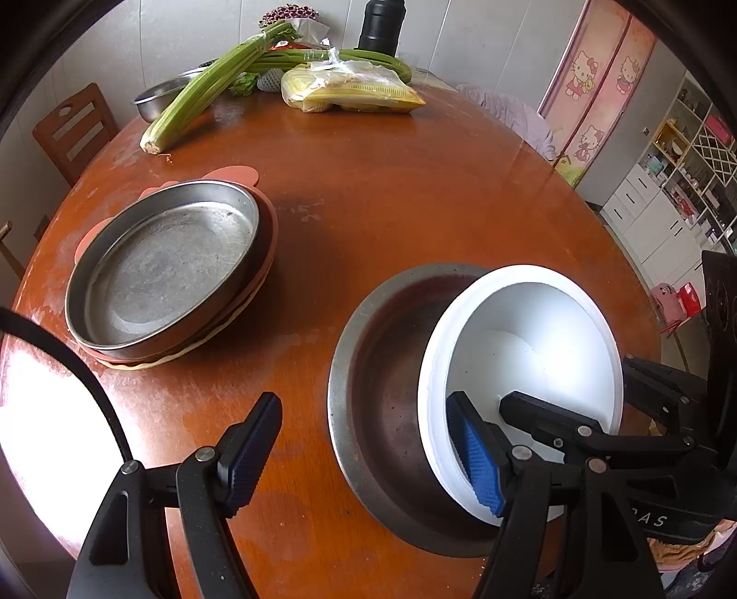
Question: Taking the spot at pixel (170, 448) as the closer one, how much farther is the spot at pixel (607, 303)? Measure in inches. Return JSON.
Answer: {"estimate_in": 4.5}

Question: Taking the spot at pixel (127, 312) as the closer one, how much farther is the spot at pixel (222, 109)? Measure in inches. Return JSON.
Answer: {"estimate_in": 7.9}

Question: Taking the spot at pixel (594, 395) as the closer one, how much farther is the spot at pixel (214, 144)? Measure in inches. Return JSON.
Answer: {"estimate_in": 6.1}

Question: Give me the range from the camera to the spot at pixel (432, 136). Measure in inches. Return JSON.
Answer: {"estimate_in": 13.2}

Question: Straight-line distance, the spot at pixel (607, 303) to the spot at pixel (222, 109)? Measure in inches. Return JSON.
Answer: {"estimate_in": 24.0}

